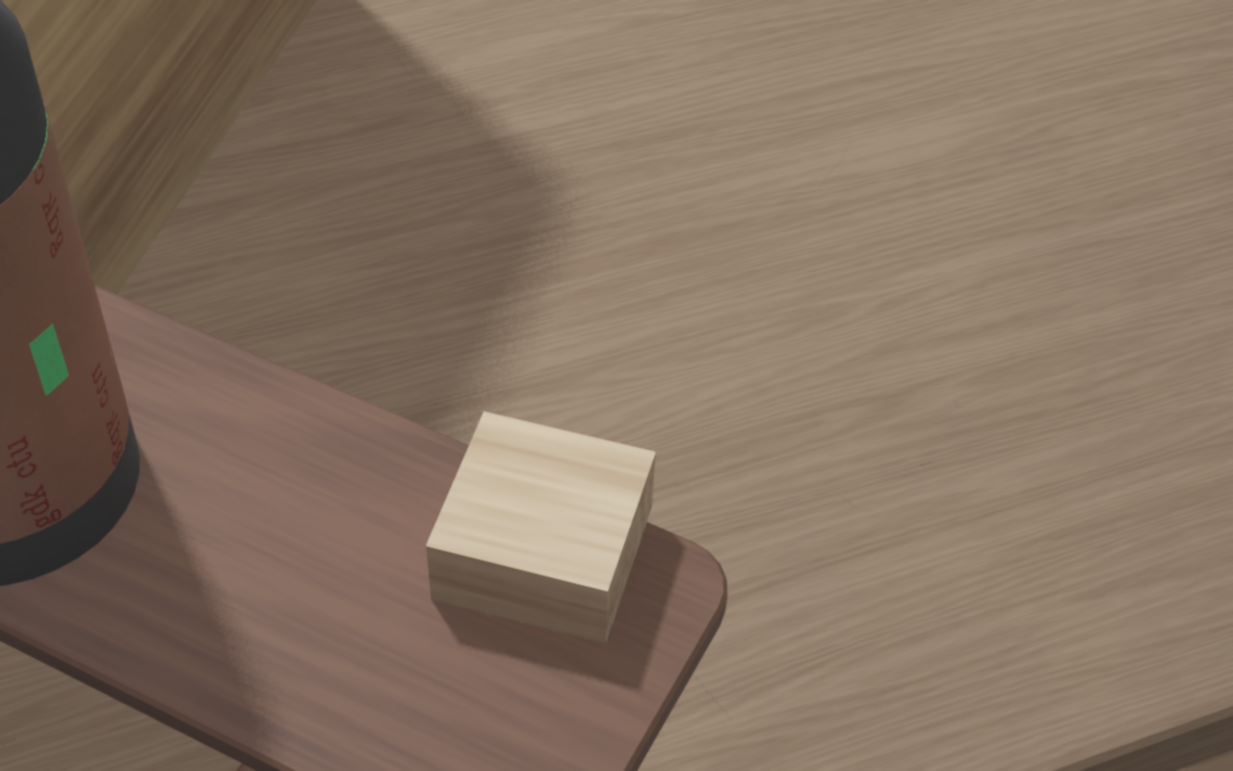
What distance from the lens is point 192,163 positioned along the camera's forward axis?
68.7cm

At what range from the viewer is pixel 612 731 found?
383mm

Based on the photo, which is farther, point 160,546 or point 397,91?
point 397,91

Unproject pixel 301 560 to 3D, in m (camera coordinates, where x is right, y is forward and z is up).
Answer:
(-0.070, 0.409, -0.039)

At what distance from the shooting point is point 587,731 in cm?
38.3

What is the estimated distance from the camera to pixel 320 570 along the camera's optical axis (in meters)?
0.408

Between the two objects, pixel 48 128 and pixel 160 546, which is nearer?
pixel 48 128

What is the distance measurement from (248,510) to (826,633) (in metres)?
0.217

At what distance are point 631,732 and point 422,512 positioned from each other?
0.240 feet

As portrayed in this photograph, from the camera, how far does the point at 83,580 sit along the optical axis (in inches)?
15.92

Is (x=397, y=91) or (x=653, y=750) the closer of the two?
(x=653, y=750)

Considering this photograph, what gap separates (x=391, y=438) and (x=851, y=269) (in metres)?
0.281

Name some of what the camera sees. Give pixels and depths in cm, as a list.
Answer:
- block [541, 526]: 39.2 cm

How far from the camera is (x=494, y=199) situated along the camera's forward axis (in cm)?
69.1

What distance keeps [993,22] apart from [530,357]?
265 millimetres

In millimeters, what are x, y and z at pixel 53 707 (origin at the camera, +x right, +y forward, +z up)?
(-166, 545, -95)

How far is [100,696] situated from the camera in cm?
54.8

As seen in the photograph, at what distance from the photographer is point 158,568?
40.7 centimetres
